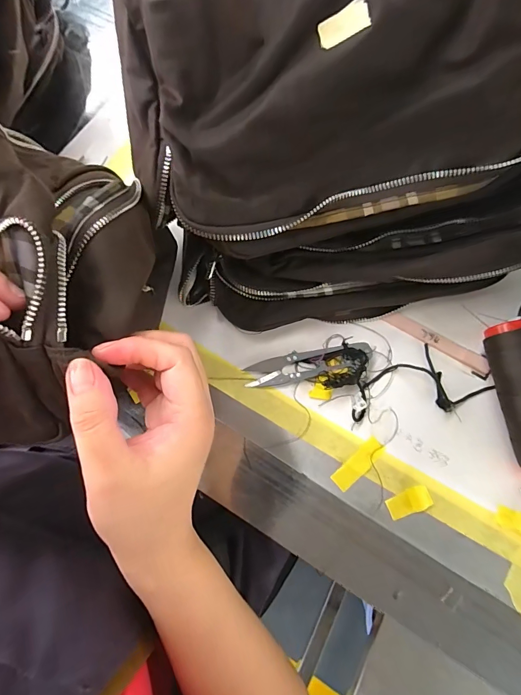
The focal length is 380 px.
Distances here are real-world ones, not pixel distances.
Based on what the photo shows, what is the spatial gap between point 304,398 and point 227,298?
4.02 inches

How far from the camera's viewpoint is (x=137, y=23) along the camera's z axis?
205mm

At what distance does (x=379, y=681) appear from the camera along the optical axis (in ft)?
1.65

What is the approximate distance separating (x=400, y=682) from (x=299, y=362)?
0.49 metres

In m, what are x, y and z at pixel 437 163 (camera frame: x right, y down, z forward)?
(0.111, -0.116, 0.238)

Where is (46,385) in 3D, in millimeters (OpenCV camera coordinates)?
(-110, 20, 196)

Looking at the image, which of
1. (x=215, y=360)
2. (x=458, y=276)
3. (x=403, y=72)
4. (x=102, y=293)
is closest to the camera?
(x=102, y=293)

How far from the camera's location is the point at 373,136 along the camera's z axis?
238 mm

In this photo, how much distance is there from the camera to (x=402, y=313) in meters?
0.32

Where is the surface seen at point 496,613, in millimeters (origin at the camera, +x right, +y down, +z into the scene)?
(165, 185, 261)

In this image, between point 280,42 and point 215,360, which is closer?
point 280,42

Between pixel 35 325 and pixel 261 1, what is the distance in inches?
8.63

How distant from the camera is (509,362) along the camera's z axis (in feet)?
0.90

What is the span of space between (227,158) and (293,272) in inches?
3.73

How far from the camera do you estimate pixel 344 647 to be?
893mm

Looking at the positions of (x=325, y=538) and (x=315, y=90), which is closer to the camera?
(x=315, y=90)

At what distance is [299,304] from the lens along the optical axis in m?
0.30

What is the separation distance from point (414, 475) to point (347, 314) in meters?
0.14

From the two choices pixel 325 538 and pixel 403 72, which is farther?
pixel 325 538

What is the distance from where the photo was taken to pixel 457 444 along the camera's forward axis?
292 millimetres

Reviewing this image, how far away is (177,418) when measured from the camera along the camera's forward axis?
0.19 meters

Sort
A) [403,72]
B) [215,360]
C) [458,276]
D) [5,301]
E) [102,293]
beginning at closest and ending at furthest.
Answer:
[5,301]
[102,293]
[403,72]
[458,276]
[215,360]

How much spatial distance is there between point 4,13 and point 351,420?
425 millimetres
